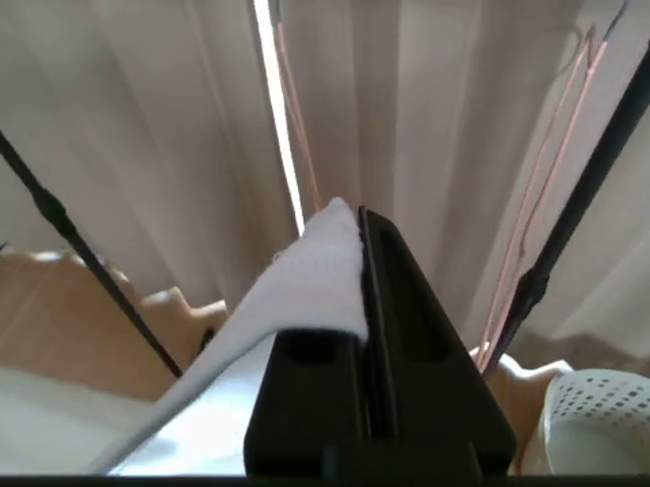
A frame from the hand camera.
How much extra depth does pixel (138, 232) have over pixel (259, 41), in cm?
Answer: Roughly 59.0 centimetres.
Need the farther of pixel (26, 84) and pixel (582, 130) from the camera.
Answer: Pixel (26, 84).
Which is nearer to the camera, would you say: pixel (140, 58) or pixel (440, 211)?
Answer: Pixel (140, 58).
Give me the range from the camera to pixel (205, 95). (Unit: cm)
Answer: Roughly 77.4 centimetres.
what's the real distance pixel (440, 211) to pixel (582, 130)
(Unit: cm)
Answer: Roughly 31.2 centimetres.
